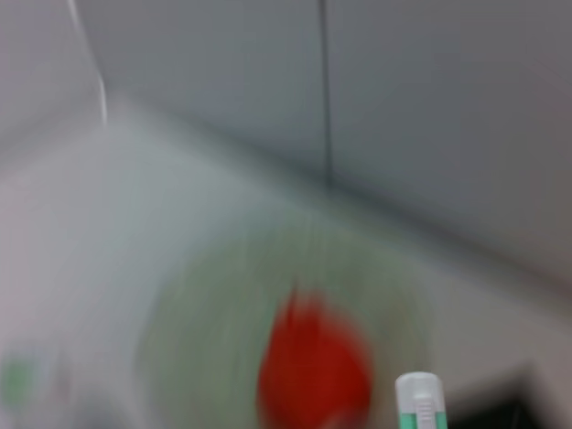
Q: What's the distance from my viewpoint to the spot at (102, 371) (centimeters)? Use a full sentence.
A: From where the picture was taken, the spot at (102, 371) is about 48.3 centimeters away.
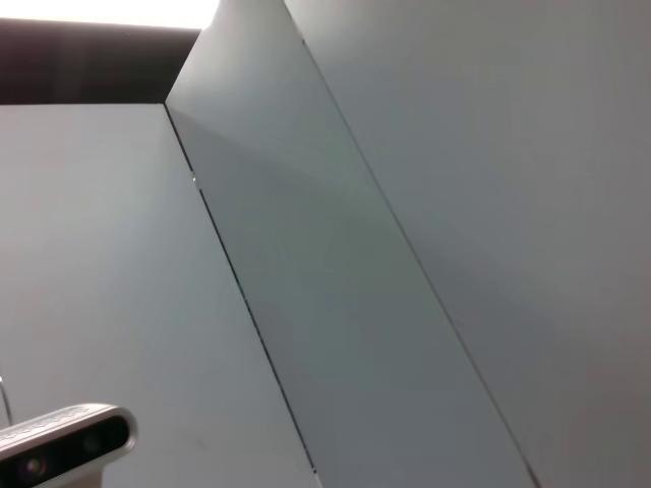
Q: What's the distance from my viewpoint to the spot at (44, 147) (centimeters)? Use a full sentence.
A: From where the picture was taken, the spot at (44, 147) is about 104.9 centimeters away.
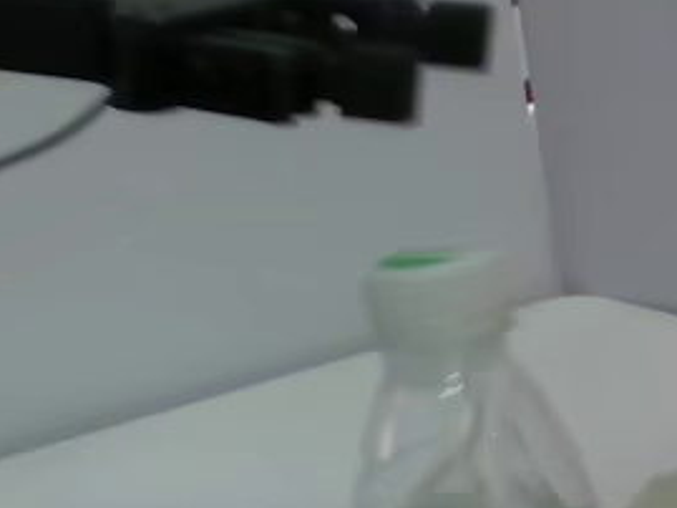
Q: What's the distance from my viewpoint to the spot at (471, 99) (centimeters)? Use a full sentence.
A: From where the picture was taken, the spot at (471, 99) is about 95.9 centimeters away.
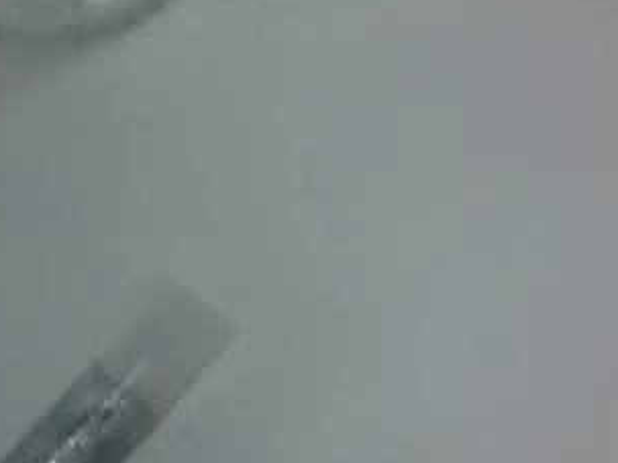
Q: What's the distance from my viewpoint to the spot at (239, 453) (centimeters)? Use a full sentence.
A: From where the picture was taken, the spot at (239, 453) is about 21.0 centimeters away.
